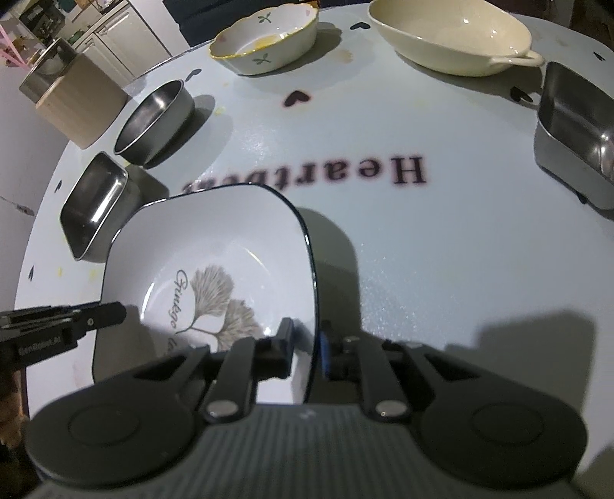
Depth to the rectangular steel tray seen at column 96, row 207, please.
(A) 0.144 m
(B) 0.301 m
-> B
What is the Euclidean distance between the cream handled dish seen at column 453, row 34 and the rectangular steel tray seen at column 96, row 207?
(A) 0.239 m
(B) 0.508 m
(C) 0.349 m
(D) 0.164 m
-> B
When you look at this photo, can you tell me which of the two, the spot at column 139, row 97 or the round table seen at column 460, row 268, is positioned farther away from the camera that took it?
(A) the spot at column 139, row 97
(B) the round table seen at column 460, row 268
-> A
Measure how much further back the floral bowl seen at column 265, row 37 is relative to the cream handled dish seen at column 453, row 34.
(A) 0.083 m
(B) 0.159 m
-> A
What is the Euclidean distance between the floral bowl seen at column 265, row 37 and the round table seen at column 460, row 268?
(A) 0.398 m
(B) 0.831 m
-> A
How far does the spot at column 139, row 97 sit from the spot at column 510, row 357?
(A) 2.492 m
(B) 0.303 m
(C) 0.611 m
(D) 1.234 m
-> C
Given the spot at column 216, row 232 and the spot at column 148, row 53, return the one closer to the camera.
(A) the spot at column 148, row 53
(B) the spot at column 216, row 232
-> B
is the spot at column 236, row 60 nearer to camera compared to the spot at column 118, row 159
(A) No
(B) Yes
-> B
